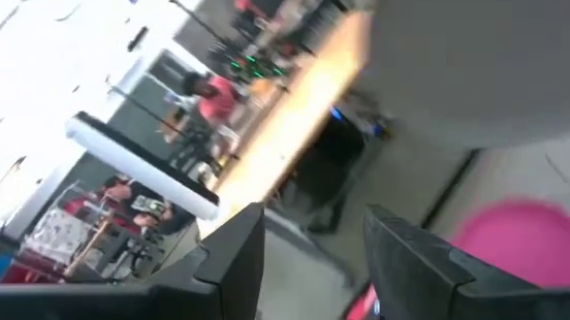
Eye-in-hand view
How much distance separates the camera from the spot at pixel column 353, row 234? Roughly is fine. -> 2.1 metres.
What depth would a depth sensor at the camera report for the spot at pixel column 372, row 154? Roughly is fine. -> 2.5 metres.
From where this photo was taken, how far away is the spot at pixel column 328, row 68? Roughly is fine. -> 2.0 metres.
